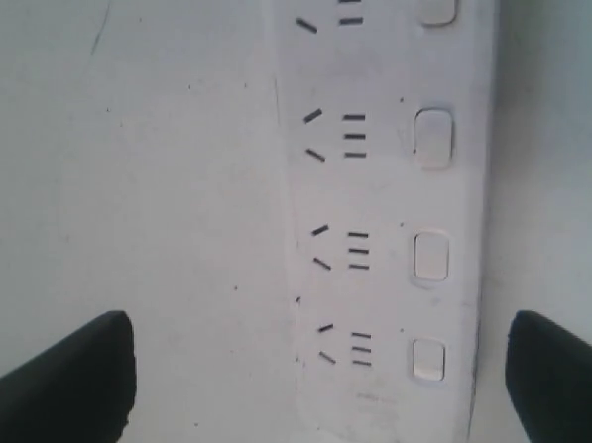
(1) If the items were numbered upward starting from the bottom of the picture, which of the switch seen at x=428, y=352 or the power strip gets the larger number?
Solution: the power strip
(2) Suppose the picture is drawn on a screen starting at its bottom row. Which shows up first, the power strip or the switch?
Solution: the switch
